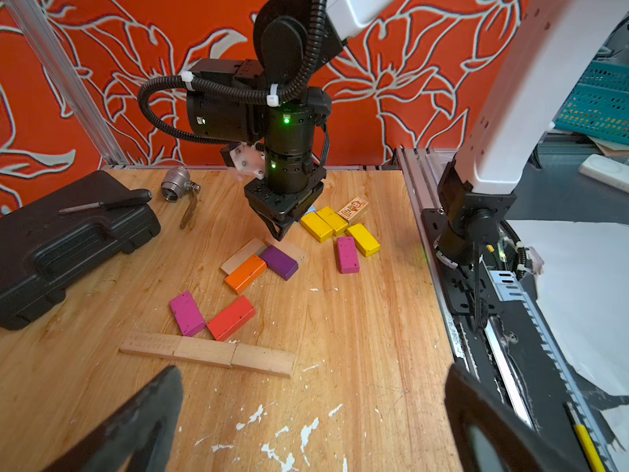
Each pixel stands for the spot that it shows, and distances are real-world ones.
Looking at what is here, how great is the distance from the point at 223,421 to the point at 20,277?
33.2 centimetres

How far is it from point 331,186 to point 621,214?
53.8 centimetres

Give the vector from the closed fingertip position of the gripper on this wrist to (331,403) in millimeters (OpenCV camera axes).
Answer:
(20, 133, 215)

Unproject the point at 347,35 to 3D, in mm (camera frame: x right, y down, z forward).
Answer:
(27, -155, 213)

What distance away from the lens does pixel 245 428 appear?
0.30m

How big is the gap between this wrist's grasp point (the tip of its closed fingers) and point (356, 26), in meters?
0.24

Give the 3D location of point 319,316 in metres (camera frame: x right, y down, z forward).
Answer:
(0.007, 0.106, 0.380)

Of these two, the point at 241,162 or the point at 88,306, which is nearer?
the point at 241,162

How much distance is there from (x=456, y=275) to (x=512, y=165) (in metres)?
0.17

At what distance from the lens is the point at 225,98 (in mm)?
253

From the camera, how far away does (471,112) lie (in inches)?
23.41

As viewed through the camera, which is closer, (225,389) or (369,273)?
(225,389)

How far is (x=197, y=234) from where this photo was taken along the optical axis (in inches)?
19.31

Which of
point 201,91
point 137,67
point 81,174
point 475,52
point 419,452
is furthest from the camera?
point 81,174

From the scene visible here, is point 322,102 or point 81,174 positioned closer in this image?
point 322,102

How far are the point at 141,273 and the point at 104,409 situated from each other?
7.25 inches

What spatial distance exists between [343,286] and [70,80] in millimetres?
716

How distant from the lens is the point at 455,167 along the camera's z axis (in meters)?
0.35

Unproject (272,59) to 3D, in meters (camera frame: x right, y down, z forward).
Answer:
(-0.037, -0.143, 0.225)

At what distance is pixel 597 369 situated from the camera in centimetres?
32.5

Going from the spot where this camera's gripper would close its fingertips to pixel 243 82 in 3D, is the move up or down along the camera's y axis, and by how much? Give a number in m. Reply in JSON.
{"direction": "up", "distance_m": 0.184}

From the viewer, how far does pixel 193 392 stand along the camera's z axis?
0.32 m

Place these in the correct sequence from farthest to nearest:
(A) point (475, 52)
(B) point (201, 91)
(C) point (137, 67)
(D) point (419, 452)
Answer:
(C) point (137, 67) > (A) point (475, 52) > (D) point (419, 452) > (B) point (201, 91)

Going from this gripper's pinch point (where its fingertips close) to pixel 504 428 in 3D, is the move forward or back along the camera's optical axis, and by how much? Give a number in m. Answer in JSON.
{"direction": "back", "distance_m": 0.027}

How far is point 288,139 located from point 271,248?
20.9cm

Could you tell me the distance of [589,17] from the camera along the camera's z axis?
0.21 meters

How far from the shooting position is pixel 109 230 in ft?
1.38
